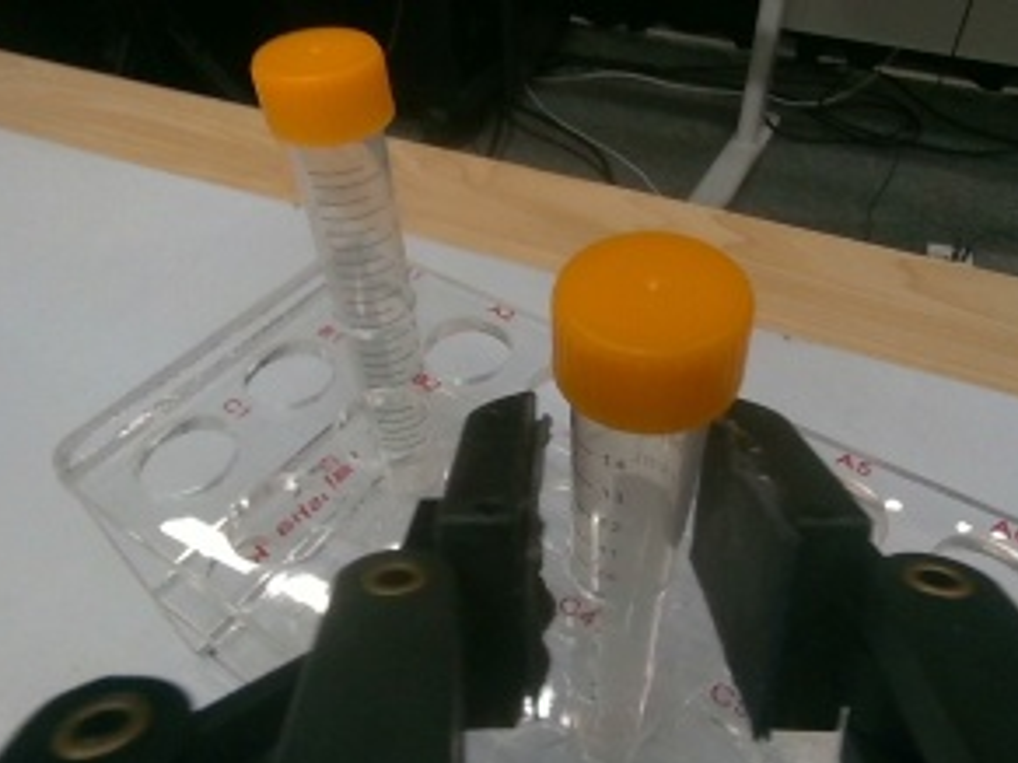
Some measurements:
The real-world width of the orange cap at [652, 299] is close to 16 mm.
The depth of the orange cap at [652, 299] is 64 mm.
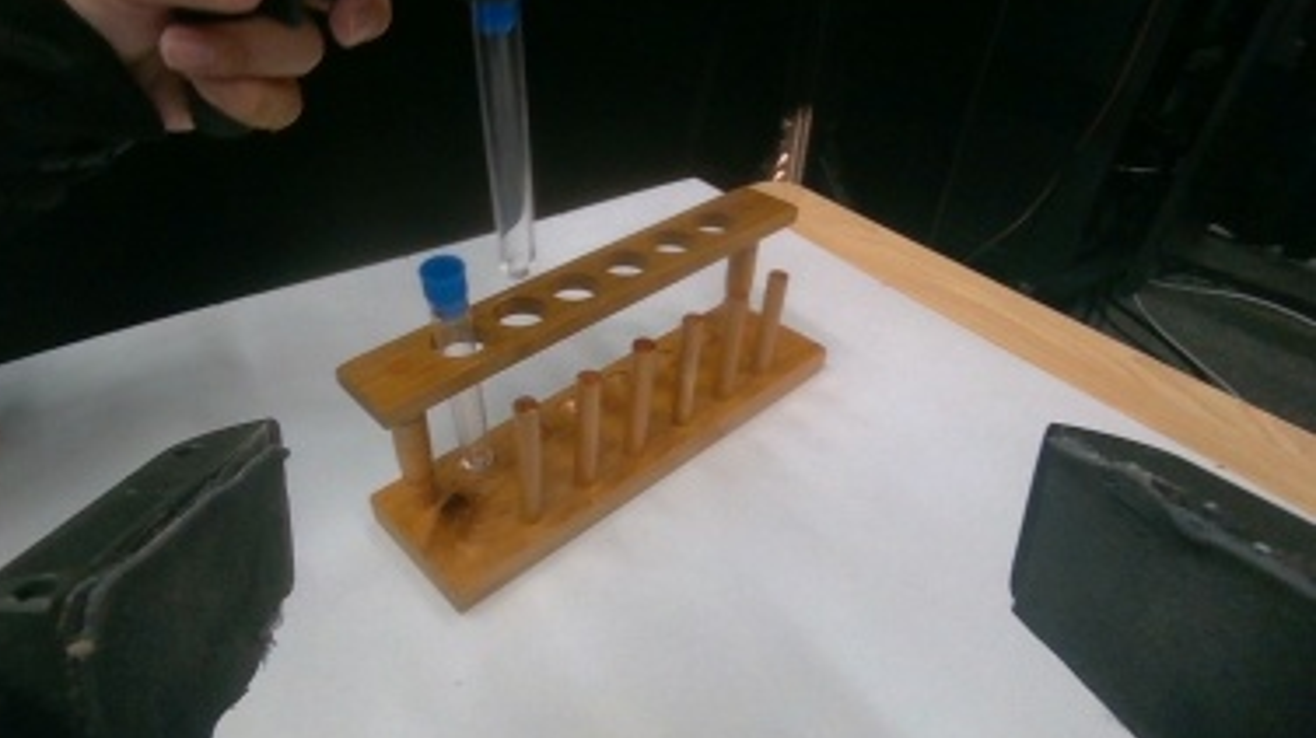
The real-world width of the wooden tube rack at [586, 442] is close to 102 mm.
The depth of the wooden tube rack at [586, 442] is 314 mm.
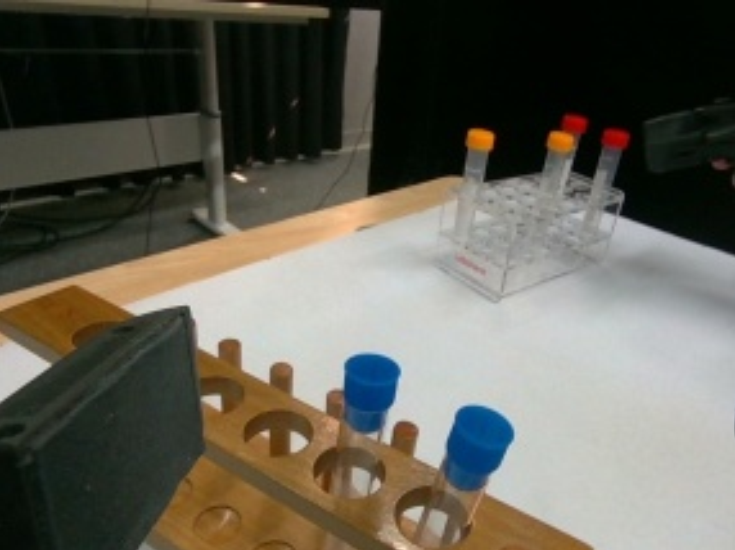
The real-world width of the blue cap at [481, 433] is close to 14 mm.
The depth of the blue cap at [481, 433] is 148 mm.
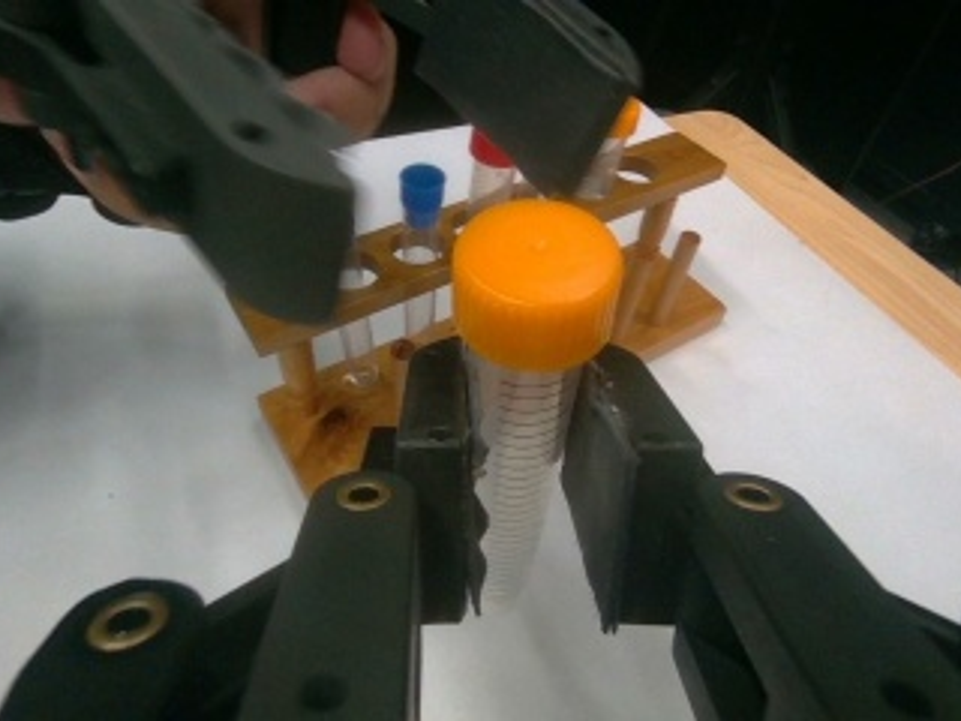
The depth of the wooden tube rack at [322, 413] is 291 mm.
